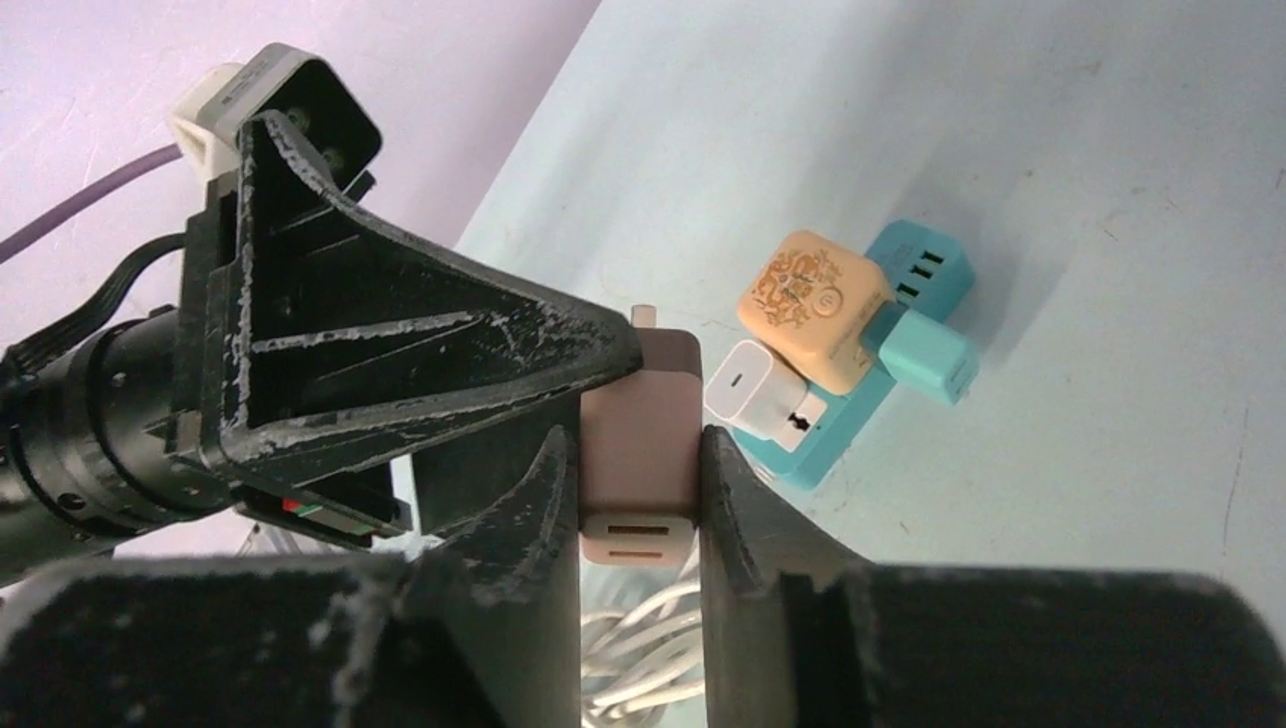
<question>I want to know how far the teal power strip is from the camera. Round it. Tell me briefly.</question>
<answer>Depth: 34 cm.</answer>
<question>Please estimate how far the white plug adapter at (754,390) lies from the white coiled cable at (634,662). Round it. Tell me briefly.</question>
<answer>Around 17 cm.</answer>
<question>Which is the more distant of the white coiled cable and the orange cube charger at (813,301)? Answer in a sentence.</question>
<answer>That would be the white coiled cable.</answer>
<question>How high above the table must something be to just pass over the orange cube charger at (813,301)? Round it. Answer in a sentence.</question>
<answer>It reaches 9 cm.</answer>
